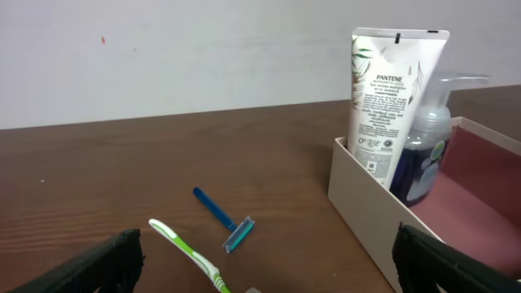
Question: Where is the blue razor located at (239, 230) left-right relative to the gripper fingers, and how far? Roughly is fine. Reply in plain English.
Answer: Roughly 27 mm to the left for the blue razor located at (239, 230).

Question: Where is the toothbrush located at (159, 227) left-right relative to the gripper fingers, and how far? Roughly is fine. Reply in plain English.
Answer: Roughly 120 mm to the left for the toothbrush located at (159, 227).

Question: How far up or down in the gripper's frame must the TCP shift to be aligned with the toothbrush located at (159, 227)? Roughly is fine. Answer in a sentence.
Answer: In the end effector's frame, the vertical correction needed to align with the toothbrush located at (159, 227) is 147 mm down.

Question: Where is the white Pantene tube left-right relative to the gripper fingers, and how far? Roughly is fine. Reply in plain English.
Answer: Roughly 115 mm to the right for the white Pantene tube.

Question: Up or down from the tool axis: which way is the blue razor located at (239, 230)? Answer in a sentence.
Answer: In the gripper's frame, the vertical direction toward the blue razor located at (239, 230) is down.

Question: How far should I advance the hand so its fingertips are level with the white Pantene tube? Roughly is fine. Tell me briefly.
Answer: 171 mm from the fingertips.

